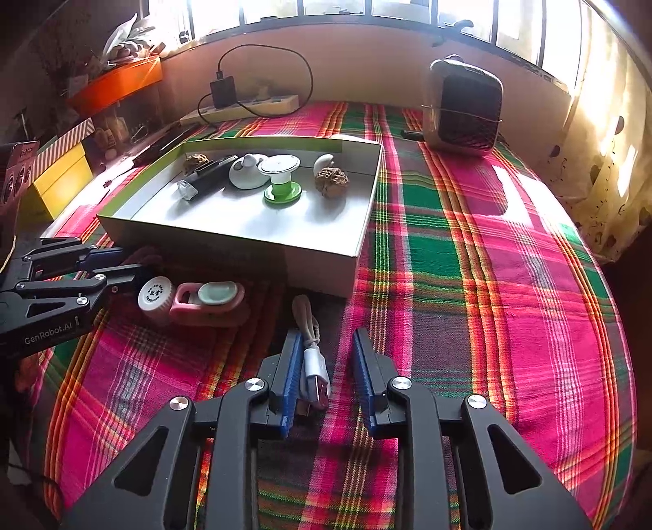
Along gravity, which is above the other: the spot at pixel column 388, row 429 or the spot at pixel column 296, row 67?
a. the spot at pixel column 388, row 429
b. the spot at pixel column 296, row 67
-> b. the spot at pixel column 296, row 67
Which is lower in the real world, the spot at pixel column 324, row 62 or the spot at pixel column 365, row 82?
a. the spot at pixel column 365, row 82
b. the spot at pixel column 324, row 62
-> a. the spot at pixel column 365, row 82
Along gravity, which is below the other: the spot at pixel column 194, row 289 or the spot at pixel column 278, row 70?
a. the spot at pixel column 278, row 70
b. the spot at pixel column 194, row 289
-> b. the spot at pixel column 194, row 289
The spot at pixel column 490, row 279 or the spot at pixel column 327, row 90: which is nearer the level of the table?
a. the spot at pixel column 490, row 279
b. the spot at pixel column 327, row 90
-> a. the spot at pixel column 490, row 279
